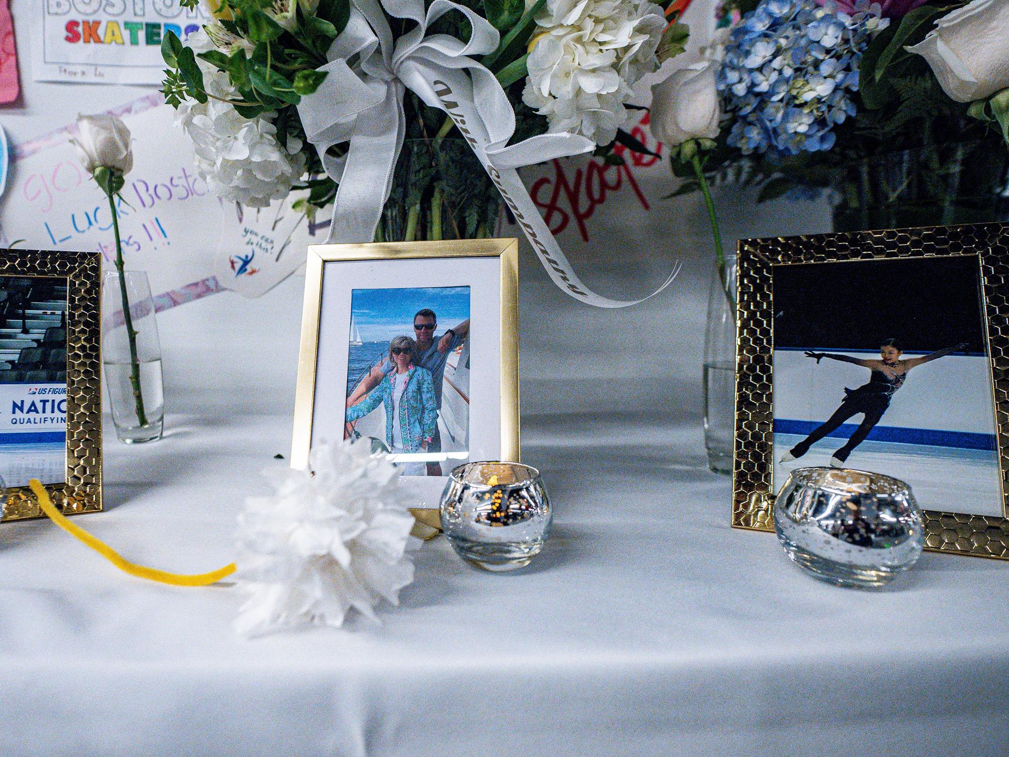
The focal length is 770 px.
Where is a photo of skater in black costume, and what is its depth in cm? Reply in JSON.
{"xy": [887, 376], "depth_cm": 63.0}
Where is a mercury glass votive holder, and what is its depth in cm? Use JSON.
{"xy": [849, 525], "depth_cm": 51.6}
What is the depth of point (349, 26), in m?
0.683
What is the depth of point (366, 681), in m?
0.463
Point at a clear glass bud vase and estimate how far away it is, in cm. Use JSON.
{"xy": [721, 371], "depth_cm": 82.7}
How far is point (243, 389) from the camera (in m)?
1.130
